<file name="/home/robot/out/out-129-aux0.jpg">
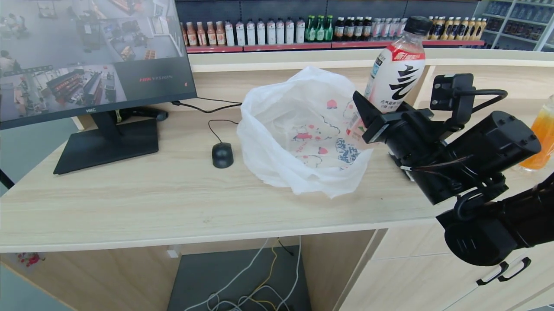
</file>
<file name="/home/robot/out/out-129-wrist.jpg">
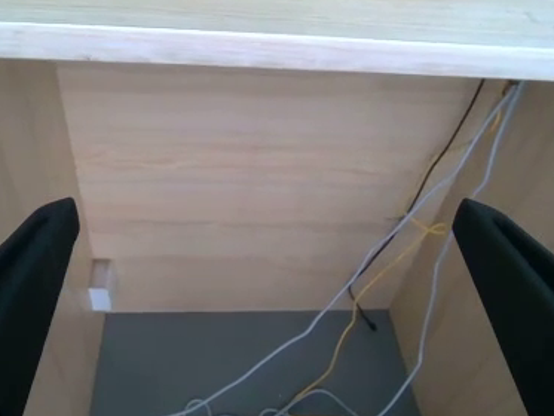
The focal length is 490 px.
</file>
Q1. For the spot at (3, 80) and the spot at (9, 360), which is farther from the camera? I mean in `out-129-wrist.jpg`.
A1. The spot at (3, 80)

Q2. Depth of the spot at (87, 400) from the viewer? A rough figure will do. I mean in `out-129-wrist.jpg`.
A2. Approximately 997 millimetres

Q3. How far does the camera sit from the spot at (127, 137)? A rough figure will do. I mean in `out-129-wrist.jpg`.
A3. Approximately 839 millimetres

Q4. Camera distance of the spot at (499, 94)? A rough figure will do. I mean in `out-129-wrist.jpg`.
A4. Approximately 862 millimetres

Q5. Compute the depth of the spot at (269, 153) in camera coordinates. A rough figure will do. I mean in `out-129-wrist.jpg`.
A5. Approximately 912 millimetres

